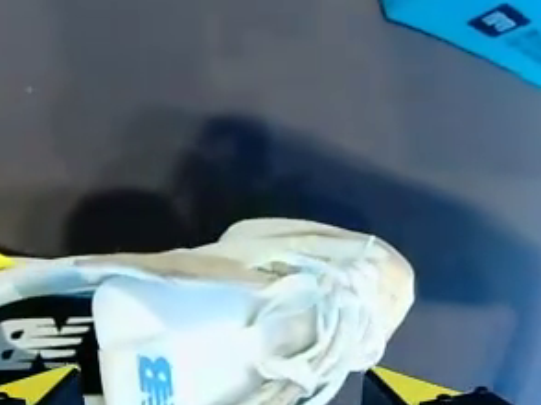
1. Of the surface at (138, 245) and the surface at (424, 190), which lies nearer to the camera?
surface at (138, 245)
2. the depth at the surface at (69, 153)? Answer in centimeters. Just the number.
20.5
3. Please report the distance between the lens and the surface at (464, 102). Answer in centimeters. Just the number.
37.3
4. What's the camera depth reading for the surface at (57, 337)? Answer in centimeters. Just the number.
15.9
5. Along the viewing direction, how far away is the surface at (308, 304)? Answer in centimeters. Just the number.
16.0
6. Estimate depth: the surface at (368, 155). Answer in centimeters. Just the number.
30.1
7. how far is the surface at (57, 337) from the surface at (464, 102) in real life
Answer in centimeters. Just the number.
41.7
